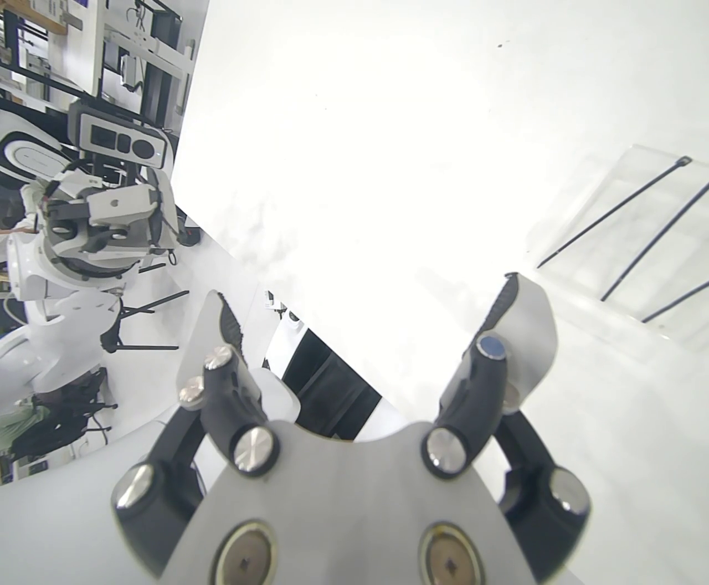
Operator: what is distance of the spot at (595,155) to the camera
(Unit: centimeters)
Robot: 18.9 centimeters
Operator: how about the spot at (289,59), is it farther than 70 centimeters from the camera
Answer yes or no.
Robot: no
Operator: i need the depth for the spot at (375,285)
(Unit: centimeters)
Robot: 30.0 centimeters
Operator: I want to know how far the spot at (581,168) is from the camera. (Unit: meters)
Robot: 0.193 meters
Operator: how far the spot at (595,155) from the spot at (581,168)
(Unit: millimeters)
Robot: 11 millimeters
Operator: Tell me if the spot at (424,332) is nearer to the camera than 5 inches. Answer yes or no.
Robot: no
